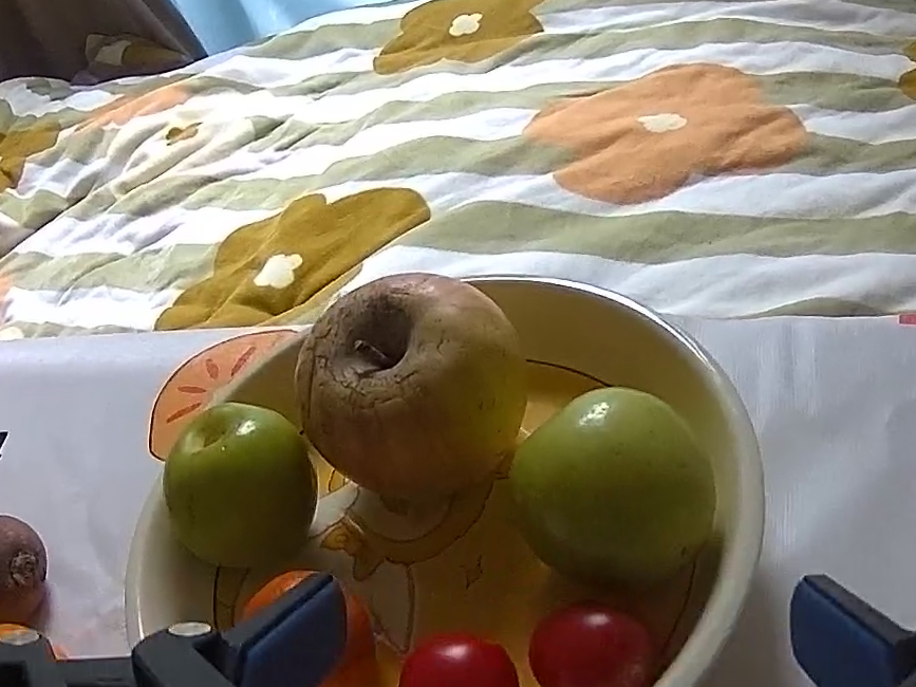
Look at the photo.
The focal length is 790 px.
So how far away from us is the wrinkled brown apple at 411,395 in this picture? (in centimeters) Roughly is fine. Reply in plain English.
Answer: The depth is 22 cm.
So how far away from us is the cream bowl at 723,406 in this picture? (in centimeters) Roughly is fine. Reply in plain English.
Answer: The depth is 23 cm.
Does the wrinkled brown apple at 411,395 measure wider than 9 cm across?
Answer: No
